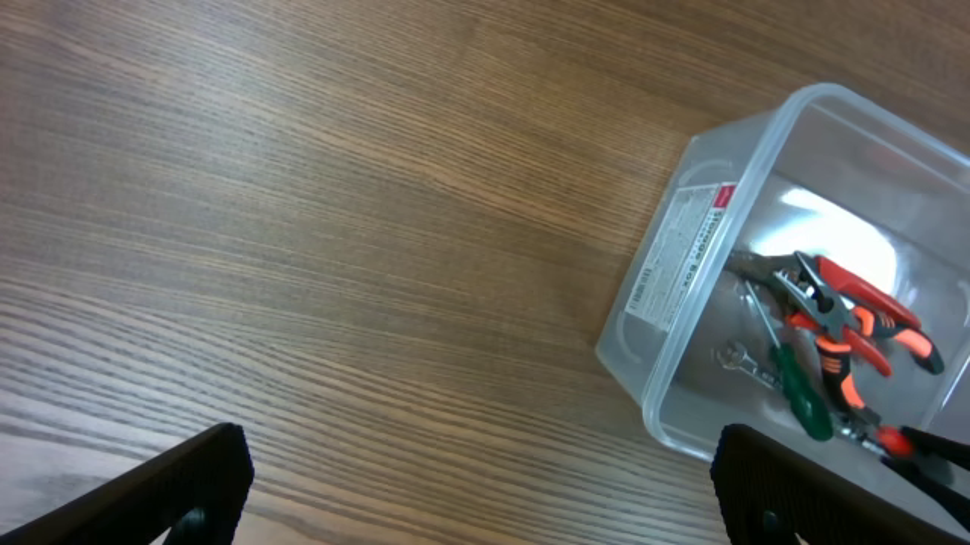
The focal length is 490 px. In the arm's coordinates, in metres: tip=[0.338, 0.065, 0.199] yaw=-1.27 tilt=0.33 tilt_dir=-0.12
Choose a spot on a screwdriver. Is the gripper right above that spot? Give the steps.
Screwdriver: pixel (810, 409)
Going straight down, the gripper lands at: (435, 276)
Gap right in the picture ≈ 0.254 m
Gap up in the picture ≈ -0.091 m
Picture right, in the arm's axes = (cos(yaw), sin(yaw)) = (cos(-1.27), sin(-1.27)) = (0.296, -0.955)
Picture up, in the arm's axes = (-sin(yaw), cos(yaw)) = (0.955, 0.296)
Move = gap right · picture right + gap up · picture up = 0.254 · (0.296, -0.955) + (-0.091) · (0.955, 0.296) = (-0.012, -0.270) m
Goal = tip + move = (0.338, 0.065) + (-0.012, -0.270) = (0.326, -0.205) m
Length of the move = √((-0.012)² + (-0.270)²) = 0.270 m
Lined up (within 0.02 m)? 0.270 ≥ 0.02, so no
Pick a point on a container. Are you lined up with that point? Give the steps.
Container: pixel (816, 179)
Going straight down, the gripper lands at: (435, 276)
Gap right in the picture ≈ 0.259 m
Gap up in the picture ≈ 0.064 m
Picture right, in the arm's axes = (cos(yaw), sin(yaw)) = (cos(-1.27), sin(-1.27)) = (0.296, -0.955)
Picture up, in the arm's axes = (-sin(yaw), cos(yaw)) = (0.955, 0.296)
Move = gap right · picture right + gap up · picture up = 0.259 · (0.296, -0.955) + 0.064 · (0.955, 0.296) = (0.138, -0.228) m
Goal = tip + move = (0.338, 0.065) + (0.138, -0.228) = (0.476, -0.163) m
Length of the move = √(0.138² + (-0.228)²) = 0.267 m
Lined up (within 0.02 m)? 0.267 ≥ 0.02, so no
